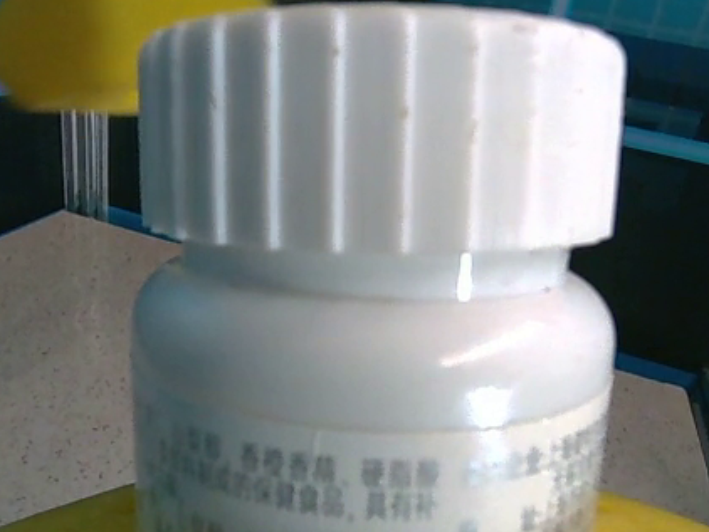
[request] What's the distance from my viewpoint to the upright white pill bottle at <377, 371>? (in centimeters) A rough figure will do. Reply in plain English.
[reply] The estimated depth of the upright white pill bottle at <377, 371> from the camera is 5 centimeters.
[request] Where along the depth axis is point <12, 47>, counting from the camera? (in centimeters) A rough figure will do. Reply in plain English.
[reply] Along the camera's viewing axis, point <12, 47> is 12 centimeters out.
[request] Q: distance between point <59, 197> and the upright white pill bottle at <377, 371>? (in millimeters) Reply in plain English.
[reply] Point <59, 197> and the upright white pill bottle at <377, 371> sit about 829 millimeters from each other.
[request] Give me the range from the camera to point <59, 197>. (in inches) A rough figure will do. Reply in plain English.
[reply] The distance between the lens and point <59, 197> is 31 inches.
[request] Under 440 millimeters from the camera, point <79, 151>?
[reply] No.
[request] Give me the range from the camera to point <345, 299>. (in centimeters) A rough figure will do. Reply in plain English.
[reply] The estimated depth of point <345, 299> from the camera is 5 centimeters.
